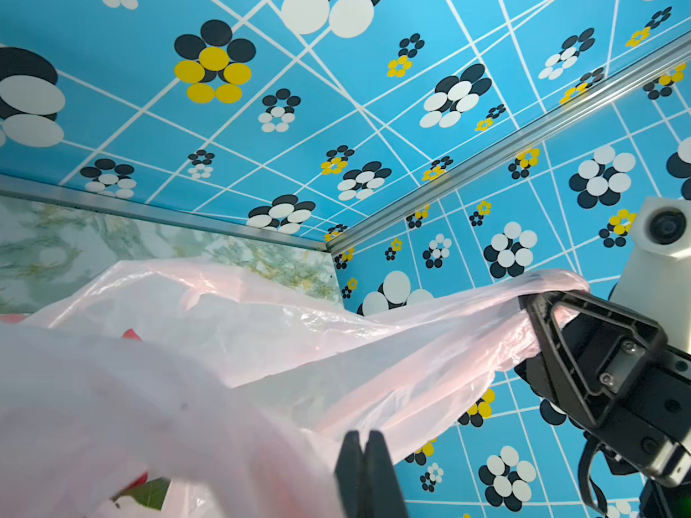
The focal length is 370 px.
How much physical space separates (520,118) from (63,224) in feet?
2.603

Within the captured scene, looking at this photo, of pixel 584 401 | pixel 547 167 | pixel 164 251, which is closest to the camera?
pixel 584 401

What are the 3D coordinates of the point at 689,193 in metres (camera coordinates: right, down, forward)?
(0.603, -0.106, 0.620)

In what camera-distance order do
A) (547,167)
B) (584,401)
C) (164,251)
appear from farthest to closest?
(547,167)
(164,251)
(584,401)

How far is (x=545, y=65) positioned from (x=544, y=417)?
2.010 feet

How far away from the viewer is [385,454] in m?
0.079

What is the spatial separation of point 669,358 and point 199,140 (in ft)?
1.860

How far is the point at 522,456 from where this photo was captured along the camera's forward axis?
2.453 ft

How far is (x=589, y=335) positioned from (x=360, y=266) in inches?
31.00

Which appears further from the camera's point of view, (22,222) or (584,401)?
(22,222)

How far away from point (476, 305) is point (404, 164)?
0.610m

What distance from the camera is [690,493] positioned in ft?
0.834

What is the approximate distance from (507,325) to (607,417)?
7.7cm

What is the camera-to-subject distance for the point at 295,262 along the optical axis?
864 mm

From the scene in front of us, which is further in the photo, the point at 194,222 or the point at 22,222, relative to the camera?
the point at 194,222

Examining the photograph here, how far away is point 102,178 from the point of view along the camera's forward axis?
0.558 metres

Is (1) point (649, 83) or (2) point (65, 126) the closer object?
(2) point (65, 126)

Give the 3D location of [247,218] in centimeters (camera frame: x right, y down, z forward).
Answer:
(-20.3, -8.3, 78.6)

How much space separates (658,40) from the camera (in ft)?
2.008

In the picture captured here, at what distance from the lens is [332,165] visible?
27.43 inches

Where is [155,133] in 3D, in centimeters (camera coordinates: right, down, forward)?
(-25.7, -16.3, 51.0)

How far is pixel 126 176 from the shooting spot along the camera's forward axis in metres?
0.570

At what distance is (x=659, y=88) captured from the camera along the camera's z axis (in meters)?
0.651
